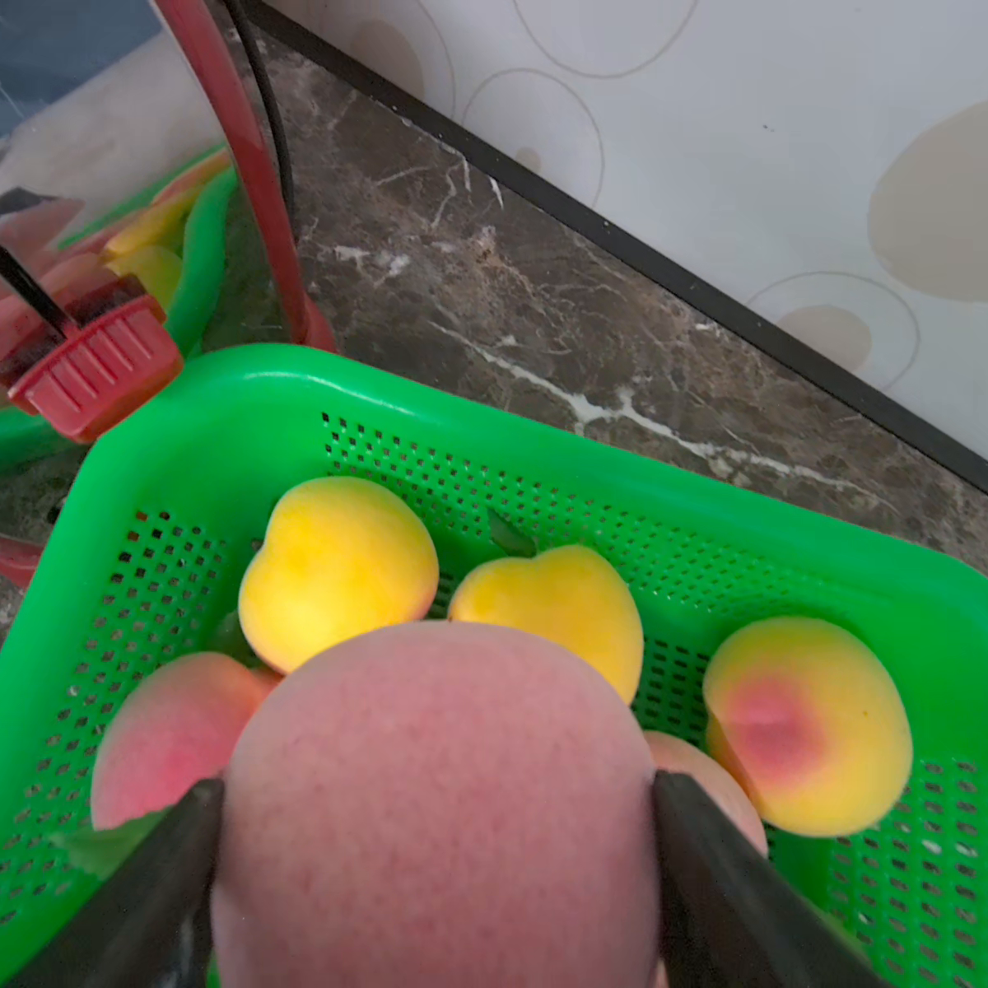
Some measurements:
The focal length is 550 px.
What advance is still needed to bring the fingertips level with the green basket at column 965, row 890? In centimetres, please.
6.7 cm
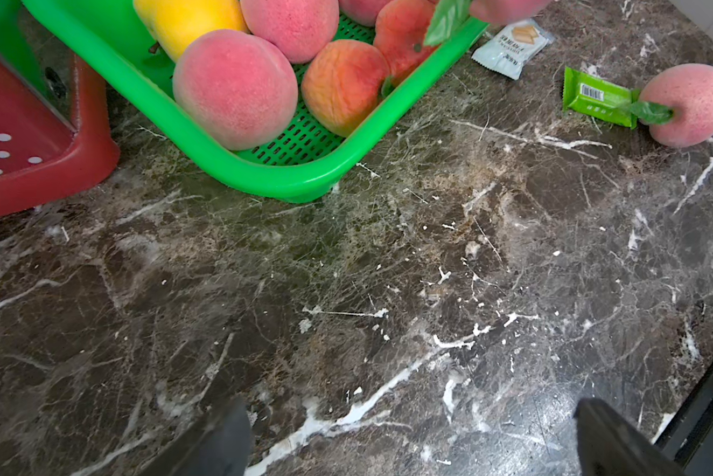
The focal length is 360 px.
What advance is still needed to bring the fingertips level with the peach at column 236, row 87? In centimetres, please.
18.4 cm
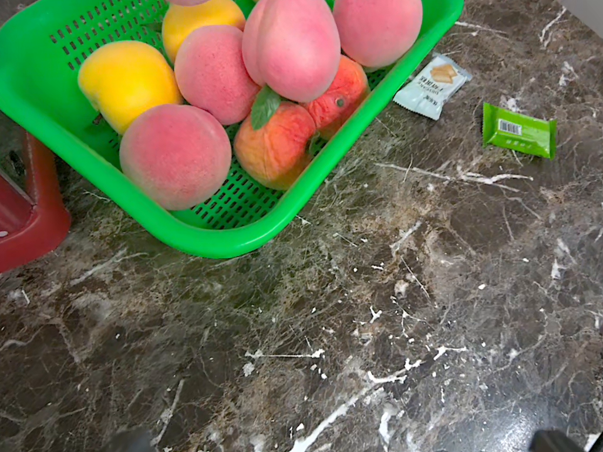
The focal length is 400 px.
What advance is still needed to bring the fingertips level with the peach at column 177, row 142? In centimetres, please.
22.1 cm
